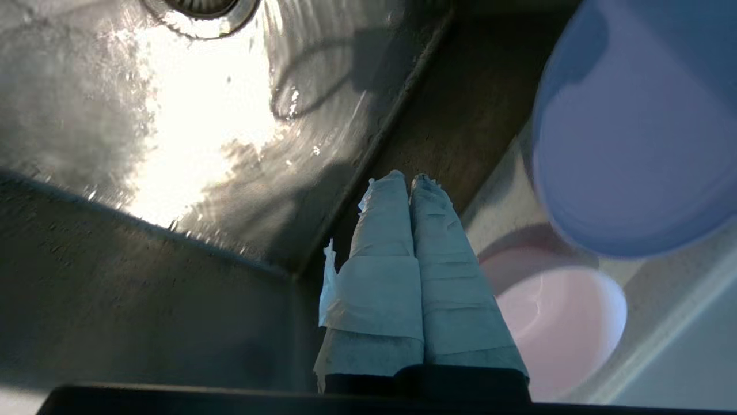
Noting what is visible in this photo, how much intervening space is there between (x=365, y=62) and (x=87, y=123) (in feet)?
0.98

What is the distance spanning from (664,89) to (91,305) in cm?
47.6

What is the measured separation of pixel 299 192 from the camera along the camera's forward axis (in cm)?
45.9

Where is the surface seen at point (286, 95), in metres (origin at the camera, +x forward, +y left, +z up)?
(0.412, 0.091, 0.126)

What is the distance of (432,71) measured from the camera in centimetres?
39.4

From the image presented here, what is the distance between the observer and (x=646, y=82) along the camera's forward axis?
0.21 m

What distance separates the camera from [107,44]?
35.8 centimetres

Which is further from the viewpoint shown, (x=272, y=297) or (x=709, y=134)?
(x=272, y=297)

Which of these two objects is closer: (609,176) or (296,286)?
(609,176)

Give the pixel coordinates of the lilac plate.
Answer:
(634, 127)

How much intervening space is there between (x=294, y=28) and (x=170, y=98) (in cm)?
15.0

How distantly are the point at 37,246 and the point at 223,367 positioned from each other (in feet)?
0.70

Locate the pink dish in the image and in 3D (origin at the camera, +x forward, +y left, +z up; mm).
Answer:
(506, 254), at (262, -99, -33)

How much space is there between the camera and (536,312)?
28.4 centimetres

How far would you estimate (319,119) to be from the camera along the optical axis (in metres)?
0.43

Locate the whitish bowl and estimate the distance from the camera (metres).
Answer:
(564, 323), 0.285 metres

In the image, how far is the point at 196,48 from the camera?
375mm

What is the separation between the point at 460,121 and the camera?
1.010 ft

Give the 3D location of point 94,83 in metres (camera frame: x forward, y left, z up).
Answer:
(0.369, 0.276, 0.125)

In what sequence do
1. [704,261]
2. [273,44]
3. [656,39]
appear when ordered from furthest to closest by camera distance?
[273,44], [704,261], [656,39]
